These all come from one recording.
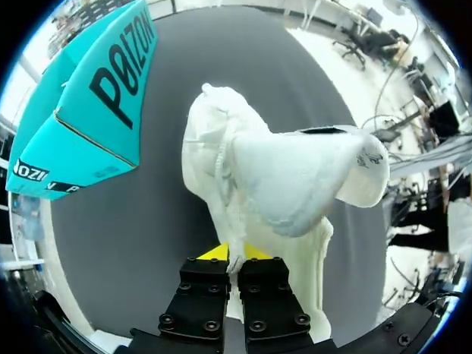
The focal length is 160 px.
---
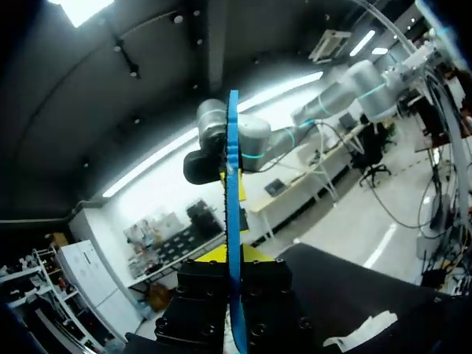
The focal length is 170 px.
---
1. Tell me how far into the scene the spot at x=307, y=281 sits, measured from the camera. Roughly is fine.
roughly 51 centimetres
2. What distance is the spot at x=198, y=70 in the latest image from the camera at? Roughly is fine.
roughly 249 centimetres
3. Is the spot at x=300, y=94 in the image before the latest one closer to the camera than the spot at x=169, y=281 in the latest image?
yes
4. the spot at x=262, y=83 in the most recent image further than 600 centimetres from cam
no
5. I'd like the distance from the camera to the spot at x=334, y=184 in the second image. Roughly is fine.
roughly 341 centimetres
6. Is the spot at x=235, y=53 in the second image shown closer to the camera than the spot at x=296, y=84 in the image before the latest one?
no
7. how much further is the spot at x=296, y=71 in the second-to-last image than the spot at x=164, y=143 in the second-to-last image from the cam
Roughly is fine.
roughly 5 centimetres
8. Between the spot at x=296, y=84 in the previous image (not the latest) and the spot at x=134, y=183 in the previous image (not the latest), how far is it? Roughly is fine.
roughly 32 centimetres
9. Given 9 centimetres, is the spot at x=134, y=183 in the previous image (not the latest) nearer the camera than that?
no
